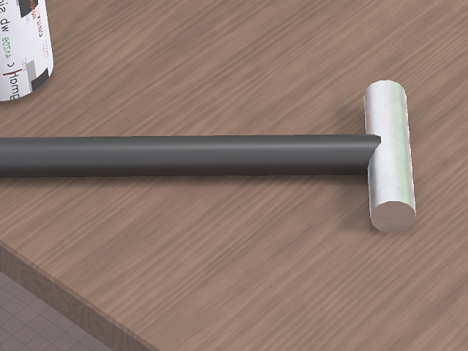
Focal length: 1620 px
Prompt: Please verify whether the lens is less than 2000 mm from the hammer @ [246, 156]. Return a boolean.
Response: True

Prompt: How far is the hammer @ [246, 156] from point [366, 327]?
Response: 141 mm.

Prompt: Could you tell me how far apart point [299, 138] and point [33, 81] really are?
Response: 188 mm.

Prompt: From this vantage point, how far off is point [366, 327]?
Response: 910 mm.

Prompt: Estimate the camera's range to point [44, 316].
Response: 2070 mm.

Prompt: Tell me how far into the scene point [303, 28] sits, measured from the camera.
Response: 1110 mm.

